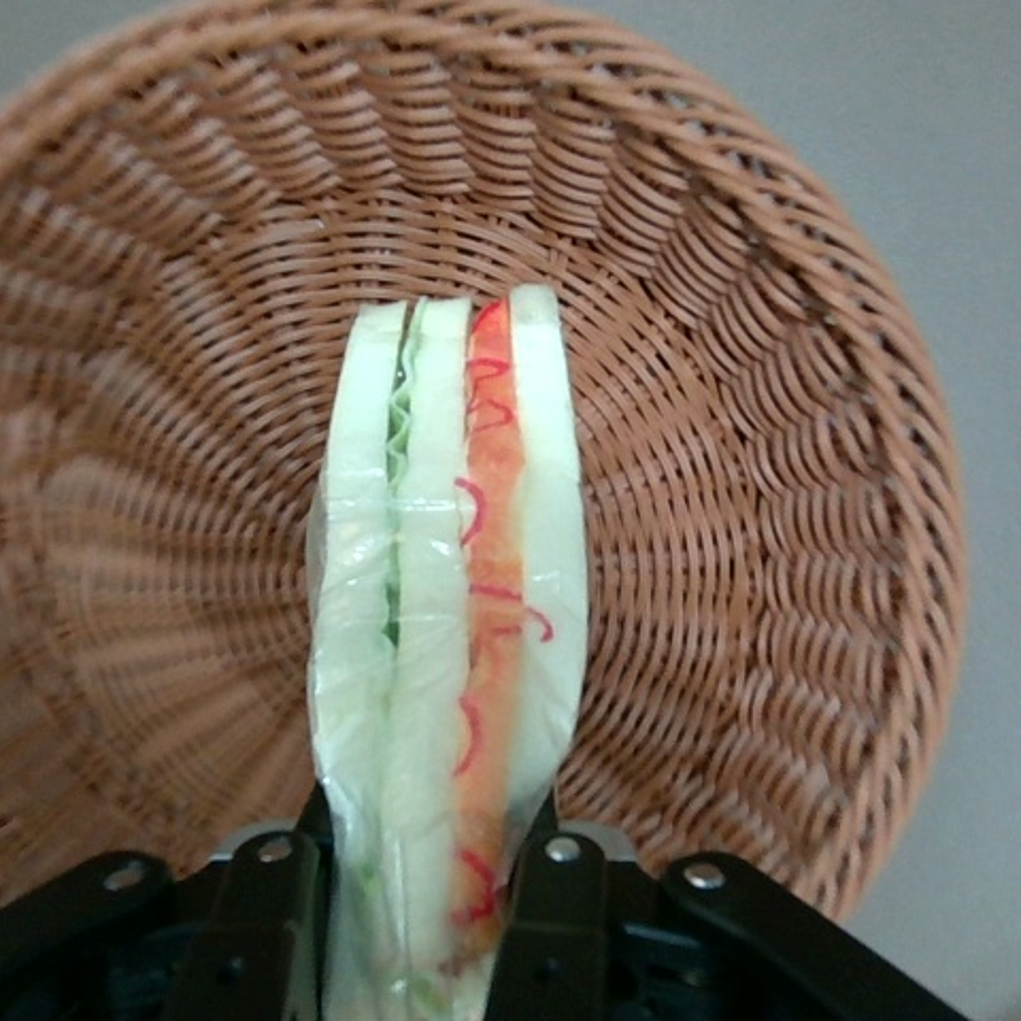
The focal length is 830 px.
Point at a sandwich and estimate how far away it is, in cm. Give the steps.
Pixel: (449, 639)
Edges: (311, 653), (586, 653)
Span in the image = 586 - 311 = 275 px
Real span ≈ 4.8 cm
Depth = focal length * real span / span in the image = 830 * 4.8 / 275 = 14.5 cm
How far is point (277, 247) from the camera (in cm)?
23.5
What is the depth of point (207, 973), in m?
0.086
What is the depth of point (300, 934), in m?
0.098
